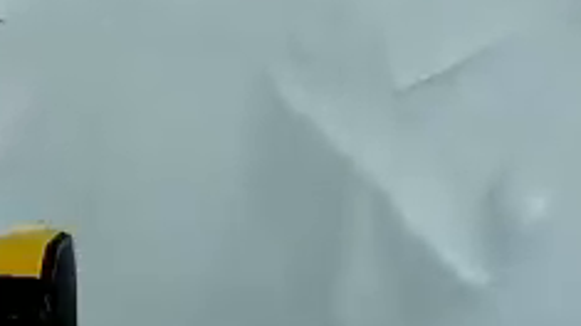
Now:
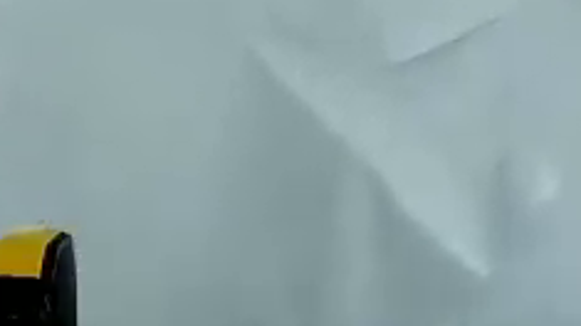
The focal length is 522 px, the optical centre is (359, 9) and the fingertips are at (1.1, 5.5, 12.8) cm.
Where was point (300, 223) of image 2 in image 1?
[308, 236]
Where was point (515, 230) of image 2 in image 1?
[511, 244]
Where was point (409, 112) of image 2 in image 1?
[412, 133]
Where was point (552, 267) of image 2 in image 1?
[545, 279]
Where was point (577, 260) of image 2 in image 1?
[568, 272]
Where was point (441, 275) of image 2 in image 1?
[441, 284]
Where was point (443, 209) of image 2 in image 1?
[442, 223]
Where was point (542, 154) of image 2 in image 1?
[537, 173]
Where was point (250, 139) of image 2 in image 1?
[261, 158]
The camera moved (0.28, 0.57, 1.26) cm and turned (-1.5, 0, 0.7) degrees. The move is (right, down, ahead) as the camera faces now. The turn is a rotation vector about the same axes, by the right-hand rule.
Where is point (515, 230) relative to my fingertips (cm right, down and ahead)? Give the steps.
Same point in image 1: (511, 244)
Lens distortion: too large to triangulate
Depth ≈ 14.7 cm
Right of the camera ≈ 4.9 cm
Down from the camera ≈ 6.9 cm
From the fingertips = (right, down, depth) - fingertips = (4.9, 6.9, 14.7) - (1.1, 5.5, 12.8) = (3.8, 1.4, 1.9) cm
If I closed now, would that point be between the fingertips? no
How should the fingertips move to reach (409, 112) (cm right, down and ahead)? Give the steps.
Same point in image 1: (412, 133)
Lens distortion: small
Corrected for the turn = (412, 133) rotated by (1.5, 0, -0.7) degrees = (413, 118)
Shift in y = 118 - 112 = 6 px, too small to triangulate
Depth ≈ 19.2 cm
Right of the camera = (x - centre x) · depth / focal length = (409 - 359) · 19.2 / 522 = 1.8 cm
Down from the camera = (y - centre y) · depth / focal length = (112 - 9) · 19.2 / 522 = 3.8 cm
From the fingertips = (right, down, depth) - fingertips = (1.8, 3.8, 19.2) - (1.1, 5.5, 12.8) = (0.7, -1.7, 6.4) cm
If I closed now, would that point be between the fingertips? no
